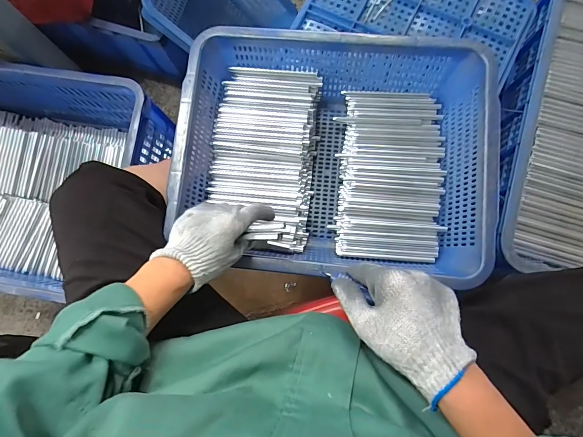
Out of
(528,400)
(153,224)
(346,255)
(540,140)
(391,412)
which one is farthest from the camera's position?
(540,140)

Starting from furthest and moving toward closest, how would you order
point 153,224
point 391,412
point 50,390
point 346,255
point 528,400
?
point 346,255 > point 153,224 > point 528,400 > point 391,412 > point 50,390

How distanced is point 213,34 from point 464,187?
0.43 meters

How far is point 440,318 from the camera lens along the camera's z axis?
28.2 centimetres

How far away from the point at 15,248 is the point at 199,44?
1.925ft

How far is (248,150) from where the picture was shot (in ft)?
1.80

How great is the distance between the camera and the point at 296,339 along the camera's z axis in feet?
1.07

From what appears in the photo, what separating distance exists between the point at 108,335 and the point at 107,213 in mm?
171

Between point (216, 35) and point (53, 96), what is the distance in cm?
53.6

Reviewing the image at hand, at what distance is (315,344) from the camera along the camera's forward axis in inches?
12.68

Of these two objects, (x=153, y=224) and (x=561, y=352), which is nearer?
(x=561, y=352)

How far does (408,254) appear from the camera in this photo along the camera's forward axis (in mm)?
513

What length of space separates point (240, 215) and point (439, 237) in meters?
0.32

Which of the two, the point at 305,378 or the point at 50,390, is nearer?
the point at 50,390

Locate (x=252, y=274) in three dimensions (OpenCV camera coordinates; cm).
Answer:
(-9.3, 13.5, 80.5)

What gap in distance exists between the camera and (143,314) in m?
0.31

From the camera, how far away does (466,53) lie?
0.48 meters

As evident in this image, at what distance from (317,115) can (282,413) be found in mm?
481

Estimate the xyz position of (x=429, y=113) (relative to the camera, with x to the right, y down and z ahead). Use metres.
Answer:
(0.230, -0.175, 0.557)

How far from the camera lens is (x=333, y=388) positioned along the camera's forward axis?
306mm

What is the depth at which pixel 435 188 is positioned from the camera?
0.53m

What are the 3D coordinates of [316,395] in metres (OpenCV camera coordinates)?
(0.023, 0.160, 0.303)

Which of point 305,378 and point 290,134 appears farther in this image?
point 290,134
